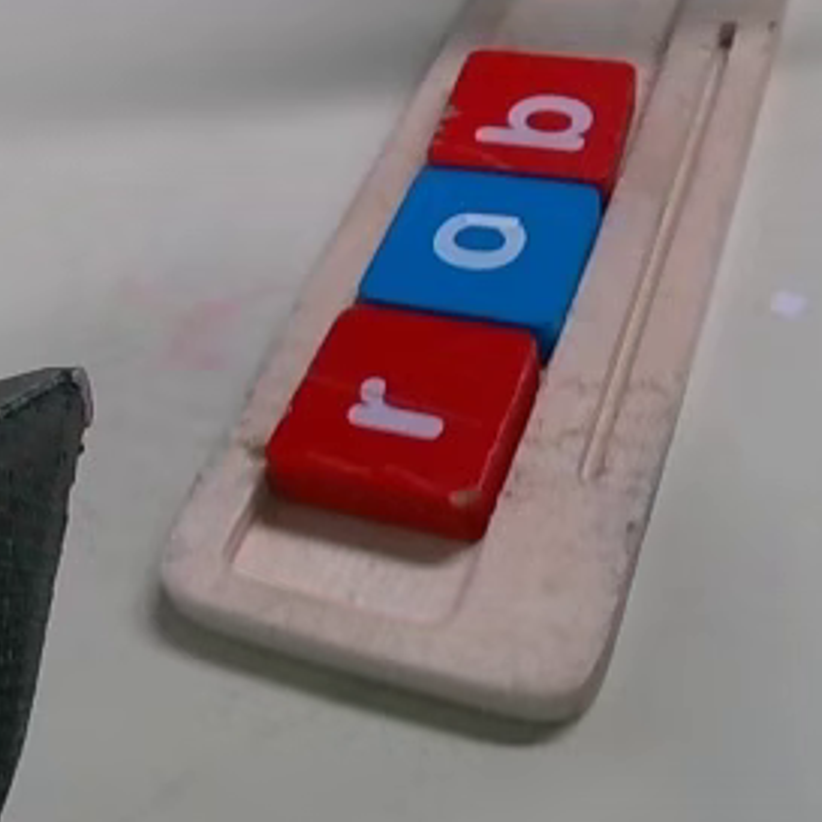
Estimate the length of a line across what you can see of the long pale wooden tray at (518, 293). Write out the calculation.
Actual span ~ 6.4 cm
Edge pixels: (333, 241), (692, 343)
Span in pixels = sqrt((692 - 333)**2 + (343 - 241)**2) = 373 px
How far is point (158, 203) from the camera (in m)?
0.229
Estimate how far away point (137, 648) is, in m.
0.165
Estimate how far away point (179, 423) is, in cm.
19.2
